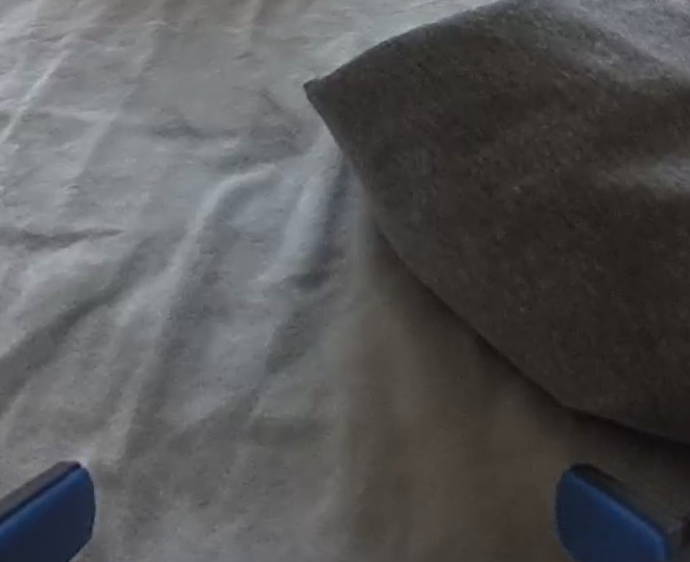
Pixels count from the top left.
Looking at the spot at (304, 134) and the spot at (47, 358), the one further back is the spot at (304, 134).
Measured in 3D, the distance from the spot at (304, 134) to the spot at (437, 396) is 4 inches.
Looking through the camera, the spot at (437, 396) is about 7 inches away.
The spot at (635, 268) lies at roughly 6 inches from the camera.
The Euclidean distance from the spot at (226, 311) to the spot at (635, 268) measures 4 inches.
From the viewpoint of this photo, the spot at (343, 269) is 8 inches away.
The spot at (47, 358) lies at a distance from the spot at (343, 269) of about 3 inches.
